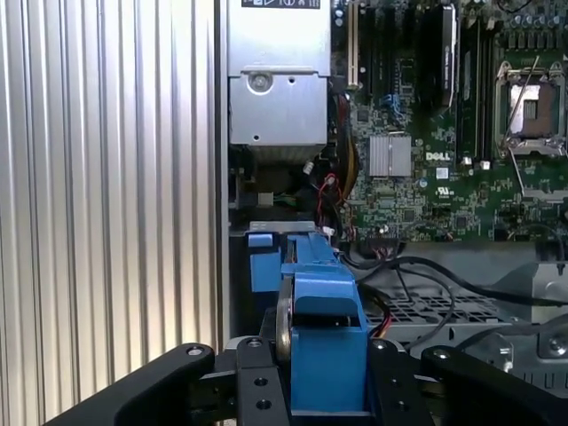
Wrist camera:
Input: Tell me whether point (143,186) is closer to the camera than the disk at (324,333). True or false?
Output: false
Input: point (381,111) further than 20 cm from cam
True or false?
Output: true
Input: Is point (387,301) further back in the scene than point (235,223)? True or false?
Output: true
